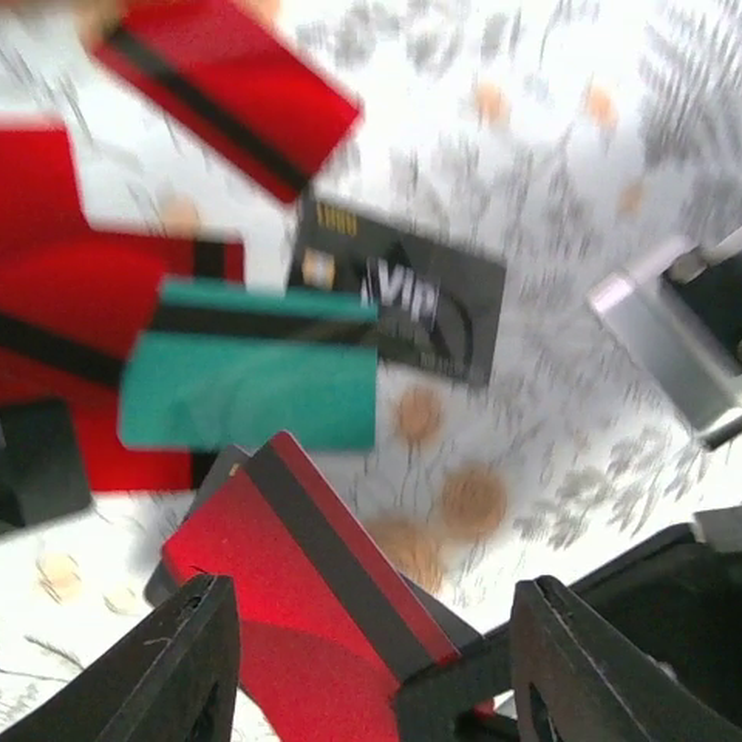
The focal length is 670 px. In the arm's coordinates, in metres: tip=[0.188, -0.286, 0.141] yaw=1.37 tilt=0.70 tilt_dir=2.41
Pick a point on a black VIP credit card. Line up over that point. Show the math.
Black VIP credit card: at (433, 286)
Where the gripper would land: (256, 551)
Error right in the image: about 0.078 m
Error up in the image: about 0.088 m
Image right, in the arm's axes = (cos(yaw), sin(yaw)) = (cos(1.37), sin(1.37)) = (0.199, 0.980)
Image up, in the arm's axes = (-sin(yaw), cos(yaw)) = (-0.980, 0.199)
Move = error right * image right + error up * image up = 0.078 * (0.199, 0.980) + 0.088 * (-0.980, 0.199) = (-0.071, 0.094) m
New position = tip + move = (0.188, -0.286) + (-0.071, 0.094) = (0.117, -0.192) m
Length of the move = sqrt((-0.071)^2 + 0.094^2) = 0.118 m
Lined up already (within 0.02 m)? 0.118 >= 0.02, so no
